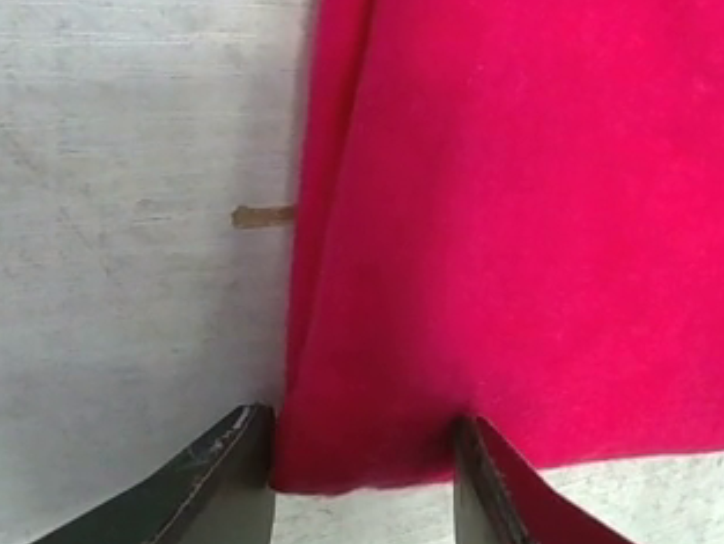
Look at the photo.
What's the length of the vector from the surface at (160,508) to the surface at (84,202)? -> 4.5 centimetres.
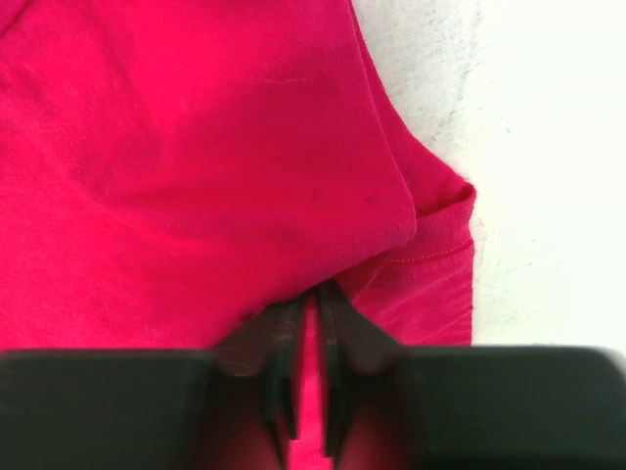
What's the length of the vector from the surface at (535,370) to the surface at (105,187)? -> 11.9 centimetres.
